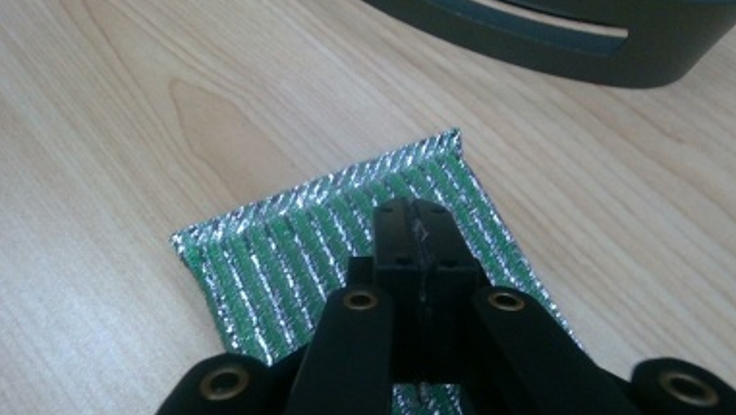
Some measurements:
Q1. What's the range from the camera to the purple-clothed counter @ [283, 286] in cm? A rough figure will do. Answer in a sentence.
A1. I'd need a view that shows the purple-clothed counter, and this one doesn't.

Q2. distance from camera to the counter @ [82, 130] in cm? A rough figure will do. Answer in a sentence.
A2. The counter @ [82, 130] appears at a camera distance of 14 centimeters.

